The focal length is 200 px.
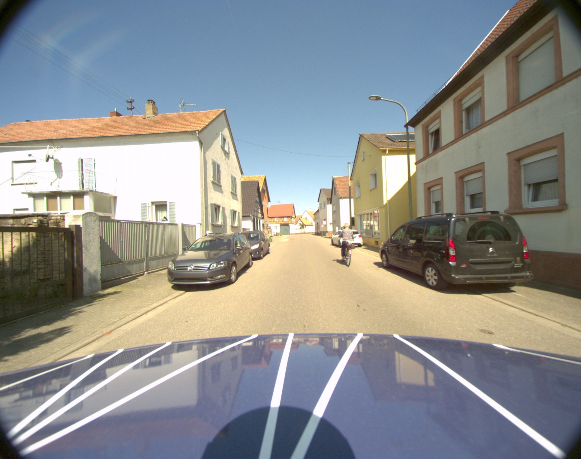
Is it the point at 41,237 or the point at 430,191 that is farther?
the point at 430,191

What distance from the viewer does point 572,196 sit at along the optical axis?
14.4 feet

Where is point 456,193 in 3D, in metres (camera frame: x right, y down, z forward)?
(6.17, -1.45, 7.63)

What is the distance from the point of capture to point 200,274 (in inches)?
208

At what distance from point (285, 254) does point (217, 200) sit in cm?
559

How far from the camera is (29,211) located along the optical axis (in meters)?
11.3

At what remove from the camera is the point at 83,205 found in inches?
379

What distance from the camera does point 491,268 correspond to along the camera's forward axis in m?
4.25

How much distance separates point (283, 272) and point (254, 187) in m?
18.6

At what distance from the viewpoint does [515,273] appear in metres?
4.25

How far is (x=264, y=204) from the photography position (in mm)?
32867

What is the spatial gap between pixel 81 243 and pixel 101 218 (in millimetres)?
7258

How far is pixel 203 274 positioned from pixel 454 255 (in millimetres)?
5870

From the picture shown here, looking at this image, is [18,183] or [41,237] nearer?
[41,237]

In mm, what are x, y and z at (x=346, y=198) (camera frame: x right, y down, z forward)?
(7632, -4646, 28161)

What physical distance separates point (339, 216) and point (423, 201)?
63.9 feet

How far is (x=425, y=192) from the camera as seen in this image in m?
9.54

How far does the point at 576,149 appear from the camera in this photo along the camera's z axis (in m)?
4.31

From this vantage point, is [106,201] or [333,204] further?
[333,204]

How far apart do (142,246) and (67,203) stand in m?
6.41

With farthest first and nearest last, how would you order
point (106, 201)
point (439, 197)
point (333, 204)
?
point (333, 204)
point (106, 201)
point (439, 197)

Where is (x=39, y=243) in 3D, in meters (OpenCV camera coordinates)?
(-5.06, 0.25, 4.10)

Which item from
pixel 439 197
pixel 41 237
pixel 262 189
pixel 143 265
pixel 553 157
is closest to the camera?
pixel 41 237
